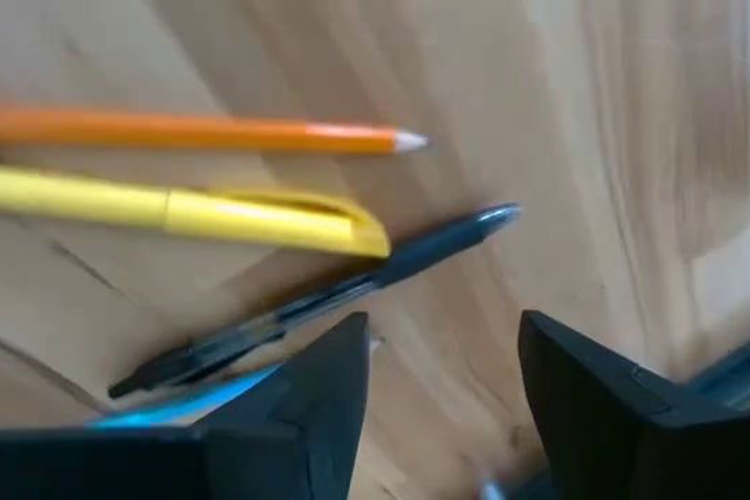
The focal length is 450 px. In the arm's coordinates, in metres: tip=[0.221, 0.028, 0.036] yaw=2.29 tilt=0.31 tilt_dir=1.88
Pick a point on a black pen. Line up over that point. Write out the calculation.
Black pen: pixel (325, 300)
Spot straight below the gripper: (396, 247)
Gap right in the image: about -0.024 m
Gap up in the image: about -0.016 m
Image right, in the arm's axes = (cos(yaw), sin(yaw)) = (cos(2.29), sin(2.29)) = (-0.659, 0.752)
Image up, in the arm's axes = (-sin(yaw), cos(yaw)) = (-0.752, -0.659)
Move = gap right * image right + gap up * image up = -0.024 * (-0.659, 0.752) + (-0.016) * (-0.752, -0.659) = (0.028, -0.008) m
Target = tip + move = (0.221, 0.028) + (0.028, -0.008) = (0.249, 0.020) m
Length of the move = sqrt(0.028^2 + (-0.008)^2) = 0.029 m
Lined up before moving (within 0.02 m)? 0.029 >= 0.02, so no
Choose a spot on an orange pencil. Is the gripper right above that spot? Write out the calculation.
Orange pencil: pixel (188, 132)
Spot straight below the gripper: (396, 247)
Gap right in the image: about -0.054 m
Gap up in the image: about 0.041 m
Image right, in the arm's axes = (cos(yaw), sin(yaw)) = (cos(2.29), sin(2.29)) = (-0.659, 0.752)
Image up, in the arm's axes = (-sin(yaw), cos(yaw)) = (-0.752, -0.659)
Move = gap right * image right + gap up * image up = -0.054 * (-0.659, 0.752) + 0.041 * (-0.752, -0.659) = (0.005, -0.068) m
Target = tip + move = (0.221, 0.028) + (0.005, -0.068) = (0.226, -0.040) m
Length of the move = sqrt(0.005^2 + (-0.068)^2) = 0.068 m
Lined up (within 0.02 m)? 0.068 >= 0.02, so no
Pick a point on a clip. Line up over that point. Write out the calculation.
Clip: pixel (172, 209)
Spot straight below the gripper: (396, 247)
Gap right in the image: about -0.062 m
Gap up in the image: about 0.022 m
Image right, in the arm's axes = (cos(yaw), sin(yaw)) = (cos(2.29), sin(2.29)) = (-0.659, 0.752)
Image up, in the arm's axes = (-sin(yaw), cos(yaw)) = (-0.752, -0.659)
Move = gap right * image right + gap up * image up = -0.062 * (-0.659, 0.752) + 0.022 * (-0.752, -0.659) = (0.024, -0.061) m
Target = tip + move = (0.221, 0.028) + (0.024, -0.061) = (0.245, -0.033) m
Length of the move = sqrt(0.024^2 + (-0.061)^2) = 0.066 m
Lined up before moving (within 0.02 m)? 0.066 >= 0.02, so no
